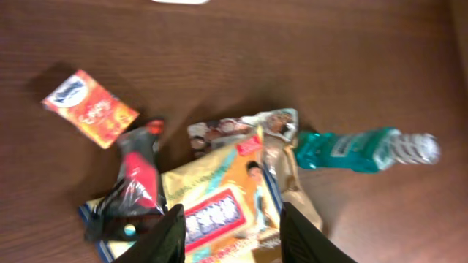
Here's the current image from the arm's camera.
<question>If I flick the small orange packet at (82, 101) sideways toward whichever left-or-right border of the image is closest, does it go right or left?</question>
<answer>Left.</answer>
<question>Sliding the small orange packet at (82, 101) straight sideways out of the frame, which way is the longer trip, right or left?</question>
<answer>Right.</answer>
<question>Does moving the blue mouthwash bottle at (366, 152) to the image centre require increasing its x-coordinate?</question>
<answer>No.</answer>
